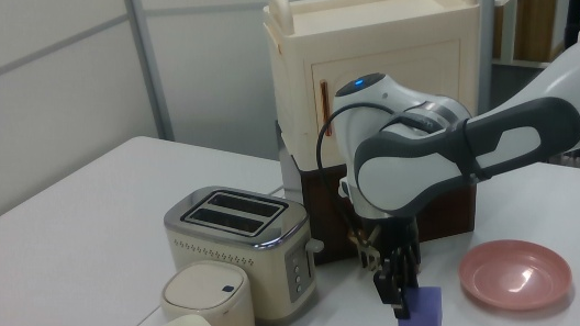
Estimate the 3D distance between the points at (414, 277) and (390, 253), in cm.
10.8
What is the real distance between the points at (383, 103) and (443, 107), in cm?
7.2
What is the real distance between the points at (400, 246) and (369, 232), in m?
0.046
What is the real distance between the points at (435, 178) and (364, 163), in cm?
8.3
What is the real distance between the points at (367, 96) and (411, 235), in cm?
21.2
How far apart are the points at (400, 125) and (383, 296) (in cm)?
27.6
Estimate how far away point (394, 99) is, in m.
0.807
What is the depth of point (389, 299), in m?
0.943
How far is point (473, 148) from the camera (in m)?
0.673
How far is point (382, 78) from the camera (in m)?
0.822
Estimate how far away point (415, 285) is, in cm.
101.2
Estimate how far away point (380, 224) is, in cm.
91.3
